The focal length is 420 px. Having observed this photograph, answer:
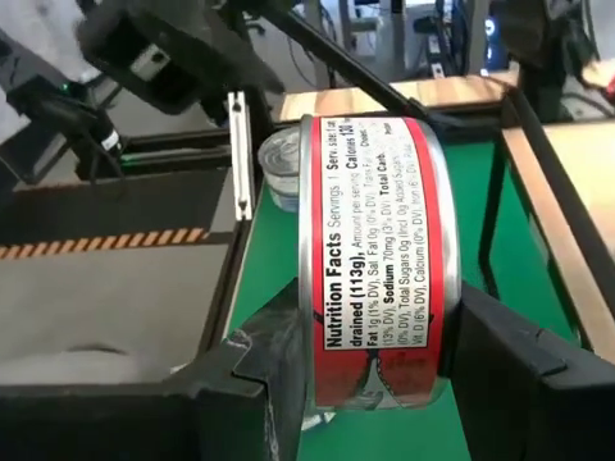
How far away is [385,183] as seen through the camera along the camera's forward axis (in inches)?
3.56

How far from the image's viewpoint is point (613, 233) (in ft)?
0.681

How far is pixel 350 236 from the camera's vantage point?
0.085 meters

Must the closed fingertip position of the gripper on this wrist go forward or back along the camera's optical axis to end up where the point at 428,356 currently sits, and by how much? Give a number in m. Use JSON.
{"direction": "back", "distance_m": 0.021}

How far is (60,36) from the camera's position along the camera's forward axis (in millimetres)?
2619

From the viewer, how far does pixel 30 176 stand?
2211 millimetres

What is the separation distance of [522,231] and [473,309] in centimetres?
37.4

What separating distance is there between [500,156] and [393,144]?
24.3cm

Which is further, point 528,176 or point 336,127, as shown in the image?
point 528,176

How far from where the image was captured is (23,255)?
1.828 m

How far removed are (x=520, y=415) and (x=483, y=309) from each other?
23 mm

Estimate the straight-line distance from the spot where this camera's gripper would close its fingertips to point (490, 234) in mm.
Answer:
293

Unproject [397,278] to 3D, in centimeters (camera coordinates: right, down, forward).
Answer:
(1.8, 1.0, 8.4)

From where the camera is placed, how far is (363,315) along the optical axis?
0.084 metres

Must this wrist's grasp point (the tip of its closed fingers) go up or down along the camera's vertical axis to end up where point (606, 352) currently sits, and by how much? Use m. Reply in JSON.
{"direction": "down", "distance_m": 0.034}

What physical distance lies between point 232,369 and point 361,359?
1.33 inches

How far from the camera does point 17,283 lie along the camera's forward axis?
1.705m

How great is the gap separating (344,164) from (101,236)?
1934 millimetres

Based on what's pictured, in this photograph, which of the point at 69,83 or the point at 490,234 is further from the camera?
the point at 69,83

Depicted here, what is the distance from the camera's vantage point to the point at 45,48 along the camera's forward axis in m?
2.522

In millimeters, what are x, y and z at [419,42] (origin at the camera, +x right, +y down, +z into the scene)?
(649, -1083, 2344)

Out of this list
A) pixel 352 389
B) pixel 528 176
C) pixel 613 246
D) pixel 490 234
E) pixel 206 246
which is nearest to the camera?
pixel 352 389

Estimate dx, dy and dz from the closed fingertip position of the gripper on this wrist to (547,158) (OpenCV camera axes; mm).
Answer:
(107, -56, 101)

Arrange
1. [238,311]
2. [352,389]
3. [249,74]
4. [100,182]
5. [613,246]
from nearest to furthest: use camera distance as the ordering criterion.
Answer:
[352,389] < [249,74] < [613,246] < [238,311] < [100,182]

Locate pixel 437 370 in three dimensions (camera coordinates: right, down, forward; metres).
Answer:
(0.029, 0.031, 0.089)

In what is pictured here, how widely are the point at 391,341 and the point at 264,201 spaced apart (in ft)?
1.431
